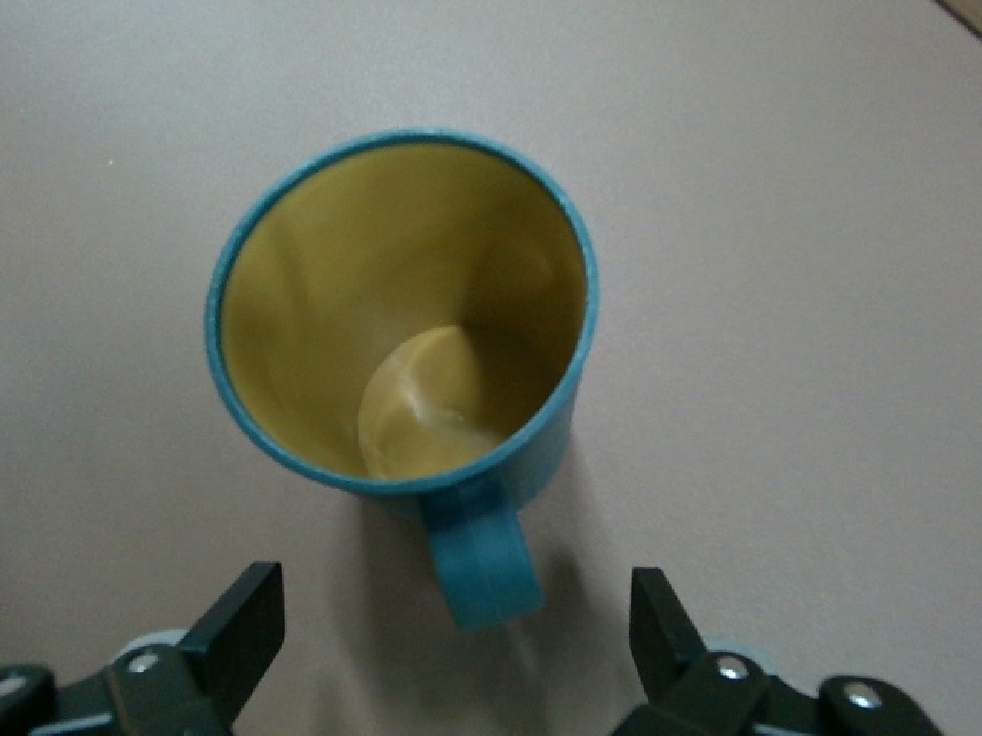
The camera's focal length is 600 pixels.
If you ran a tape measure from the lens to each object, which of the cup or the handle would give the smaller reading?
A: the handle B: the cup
A
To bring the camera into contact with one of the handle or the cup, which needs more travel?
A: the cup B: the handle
A
